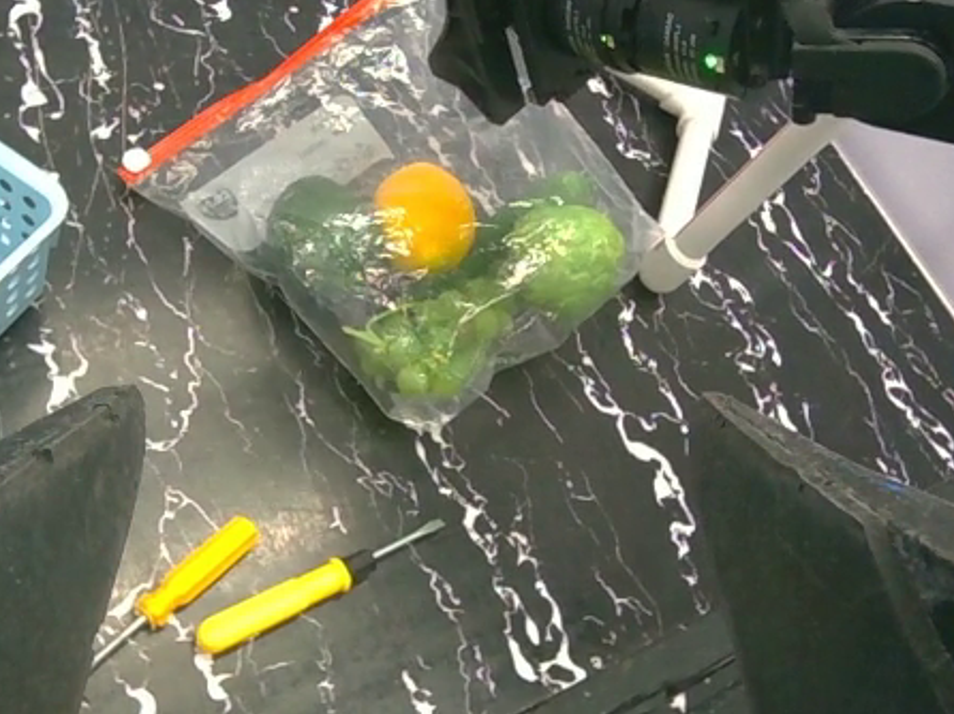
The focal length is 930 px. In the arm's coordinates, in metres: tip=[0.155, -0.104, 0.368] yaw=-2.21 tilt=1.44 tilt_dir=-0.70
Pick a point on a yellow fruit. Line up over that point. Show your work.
Yellow fruit: pixel (420, 195)
Going straight down, the gripper lands at: (136, 711)
Gap right in the image ~ 0.114 m
Gap up in the image ~ 0.287 m
Image right, in the arm's axes = (cos(yaw), sin(yaw)) = (cos(-2.21), sin(-2.21)) = (-0.597, -0.803)
Image up, in the arm's axes = (-sin(yaw), cos(yaw)) = (0.803, -0.597)
Move = gap right * image right + gap up * image up = 0.114 * (-0.597, -0.803) + 0.287 * (0.803, -0.597) = (0.162, -0.263) m
New position = tip + move = (0.155, -0.104) + (0.162, -0.263) = (0.317, -0.367) m
Distance to move = sqrt(0.162**2 + (-0.263)**2) = 0.309 m
Already lined up (within 0.02 m)? 0.309 >= 0.02, so no
